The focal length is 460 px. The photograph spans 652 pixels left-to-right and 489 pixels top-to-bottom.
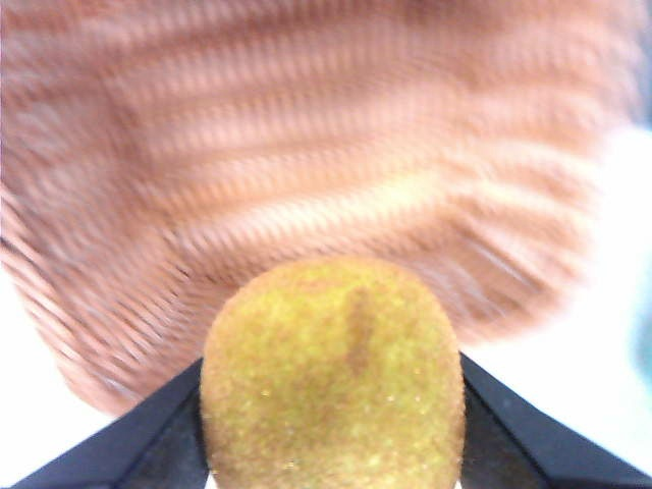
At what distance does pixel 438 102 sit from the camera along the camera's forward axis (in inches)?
7.53

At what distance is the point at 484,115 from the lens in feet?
0.562

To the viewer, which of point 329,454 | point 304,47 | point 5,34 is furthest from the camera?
point 304,47

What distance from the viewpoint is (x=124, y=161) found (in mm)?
191

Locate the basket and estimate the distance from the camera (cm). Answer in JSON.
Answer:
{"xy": [305, 173], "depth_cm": 20.2}

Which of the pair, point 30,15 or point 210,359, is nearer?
point 210,359

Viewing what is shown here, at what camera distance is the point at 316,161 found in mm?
201

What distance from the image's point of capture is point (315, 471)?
0.077m

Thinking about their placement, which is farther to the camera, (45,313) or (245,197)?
(245,197)

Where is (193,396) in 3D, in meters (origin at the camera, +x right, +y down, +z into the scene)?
(-0.028, 0.031, 0.094)

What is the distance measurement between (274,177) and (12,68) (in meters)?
0.098

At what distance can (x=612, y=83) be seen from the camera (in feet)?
0.470

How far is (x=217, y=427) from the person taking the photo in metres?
0.085

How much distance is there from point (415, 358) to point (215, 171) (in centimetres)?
14.3

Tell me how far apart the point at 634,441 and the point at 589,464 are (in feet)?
0.909

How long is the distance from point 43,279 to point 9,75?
6.7cm

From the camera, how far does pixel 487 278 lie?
184mm

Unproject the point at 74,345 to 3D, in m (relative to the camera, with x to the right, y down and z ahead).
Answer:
(-0.095, 0.037, 0.170)
